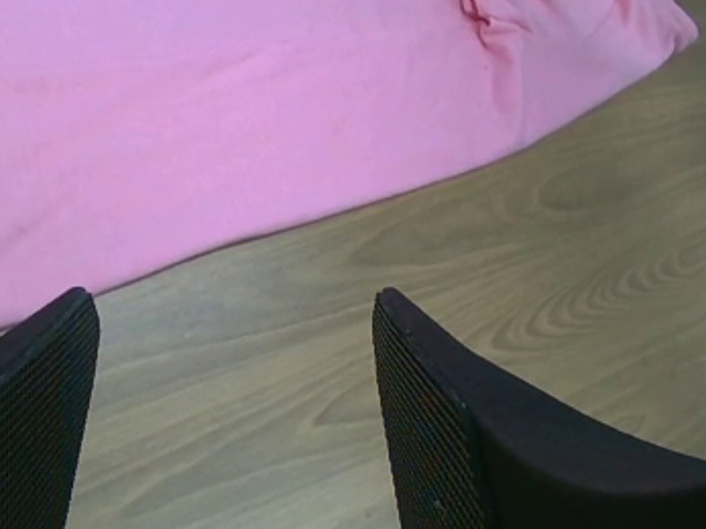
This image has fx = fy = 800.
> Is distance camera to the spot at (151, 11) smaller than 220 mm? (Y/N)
N
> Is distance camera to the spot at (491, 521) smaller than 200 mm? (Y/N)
Y
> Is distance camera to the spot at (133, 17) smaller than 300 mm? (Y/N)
N
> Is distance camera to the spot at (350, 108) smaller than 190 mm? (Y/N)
N
